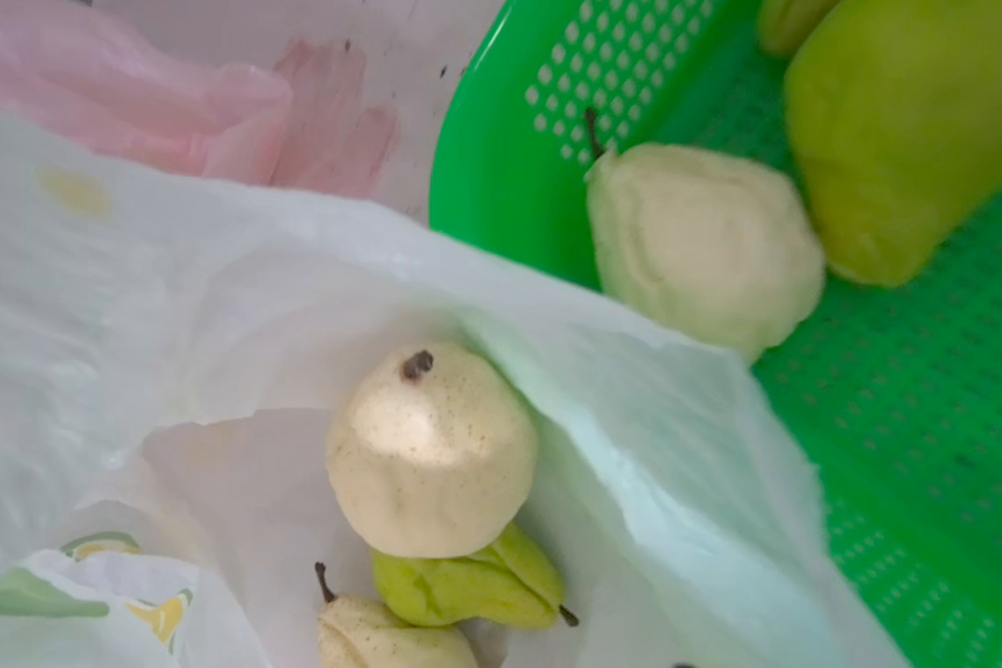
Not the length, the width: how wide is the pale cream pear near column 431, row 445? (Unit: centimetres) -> about 7.2 centimetres
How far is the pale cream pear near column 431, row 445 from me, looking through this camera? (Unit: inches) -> about 7.5 inches
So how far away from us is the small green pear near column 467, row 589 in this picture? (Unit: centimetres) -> about 24.6 centimetres
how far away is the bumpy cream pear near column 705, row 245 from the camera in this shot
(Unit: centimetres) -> about 18.7 centimetres
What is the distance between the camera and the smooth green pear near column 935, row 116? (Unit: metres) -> about 0.163 metres
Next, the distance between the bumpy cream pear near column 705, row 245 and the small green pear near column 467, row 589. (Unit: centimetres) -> about 15.2 centimetres
